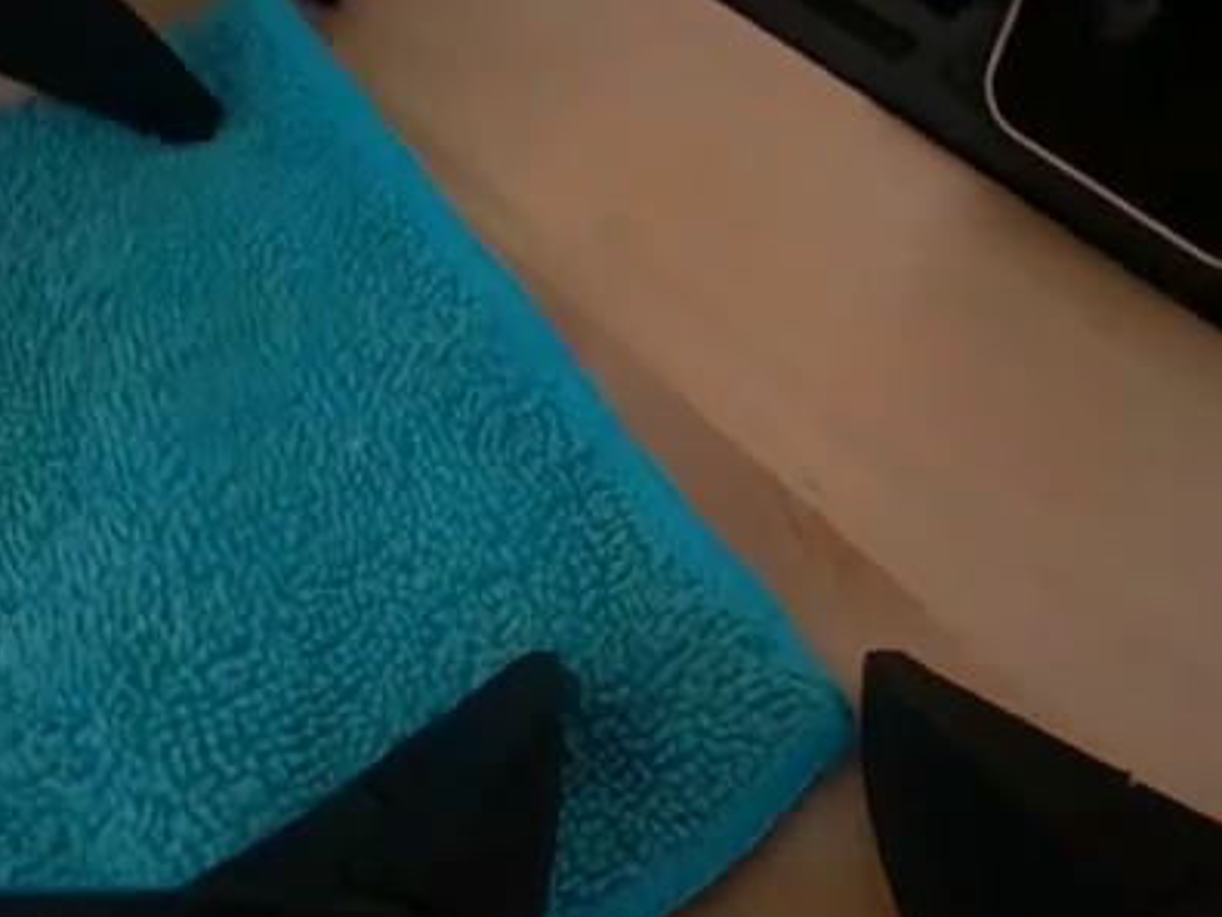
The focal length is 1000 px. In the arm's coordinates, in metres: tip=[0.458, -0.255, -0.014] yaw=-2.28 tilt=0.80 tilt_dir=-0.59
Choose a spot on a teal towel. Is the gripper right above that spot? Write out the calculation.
Teal towel: at (146, 470)
Where the gripper would land: (730, 712)
Gap right in the image ≈ -0.069 m
Gap up in the image ≈ 0.029 m
Image right, in the arm's axes = (cos(yaw), sin(yaw)) = (cos(-2.28), sin(-2.28)) = (-0.651, -0.759)
Image up, in the arm's axes = (-sin(yaw), cos(yaw)) = (0.759, -0.651)
Move = gap right × image right + gap up × image up = -0.069 × (-0.651, -0.759) + 0.029 × (0.759, -0.651) = (0.067, 0.033) m
Goal = tip + move = (0.458, -0.255) + (0.067, 0.033) = (0.525, -0.222) m
Length of the move = √(0.067² + 0.033²) = 0.075 m
Lined up (within 0.02 m)? 0.075 ≥ 0.02, so no
